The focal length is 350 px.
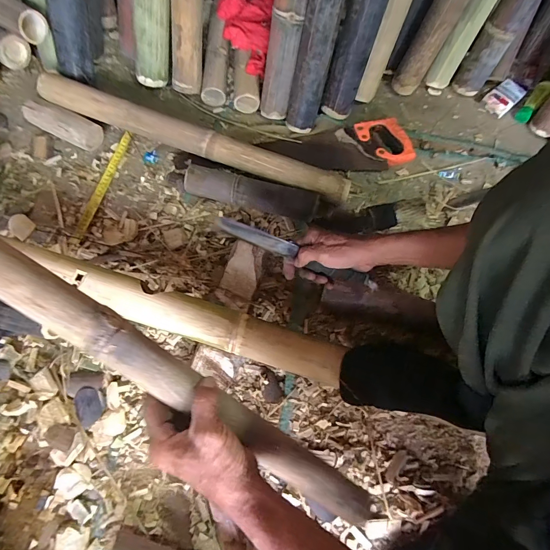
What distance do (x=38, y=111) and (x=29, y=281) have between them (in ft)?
1.84

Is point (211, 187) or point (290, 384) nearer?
point (290, 384)

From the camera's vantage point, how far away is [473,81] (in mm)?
784

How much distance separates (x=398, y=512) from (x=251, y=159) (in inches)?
25.90

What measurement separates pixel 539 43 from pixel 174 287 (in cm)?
99.2

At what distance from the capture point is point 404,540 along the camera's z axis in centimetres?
53.4

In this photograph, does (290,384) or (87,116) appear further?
(87,116)

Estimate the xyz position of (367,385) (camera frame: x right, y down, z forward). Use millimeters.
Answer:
(135, 161, 505)

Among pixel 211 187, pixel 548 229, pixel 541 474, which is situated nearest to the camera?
pixel 548 229

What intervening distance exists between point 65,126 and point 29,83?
0.21 metres

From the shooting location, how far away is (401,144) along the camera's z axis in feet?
2.51

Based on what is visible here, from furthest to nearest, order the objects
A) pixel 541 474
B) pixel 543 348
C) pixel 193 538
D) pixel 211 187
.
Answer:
pixel 211 187, pixel 193 538, pixel 541 474, pixel 543 348

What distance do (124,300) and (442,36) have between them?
784mm

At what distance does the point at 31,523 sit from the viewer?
0.53 metres

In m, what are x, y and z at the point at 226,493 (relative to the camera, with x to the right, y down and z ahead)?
(-0.044, 0.198, 0.313)

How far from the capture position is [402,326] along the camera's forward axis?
0.64 m

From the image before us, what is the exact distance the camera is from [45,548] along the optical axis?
51.7cm

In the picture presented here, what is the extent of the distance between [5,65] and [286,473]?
0.99 meters

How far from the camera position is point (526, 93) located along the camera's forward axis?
0.79 metres

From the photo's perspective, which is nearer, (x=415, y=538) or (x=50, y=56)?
(x=415, y=538)

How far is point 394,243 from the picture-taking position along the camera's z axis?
18.69 inches

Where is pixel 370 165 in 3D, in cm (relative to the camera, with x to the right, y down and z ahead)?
(20.3, -23.3, 73.8)

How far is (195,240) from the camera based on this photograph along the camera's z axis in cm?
67.4
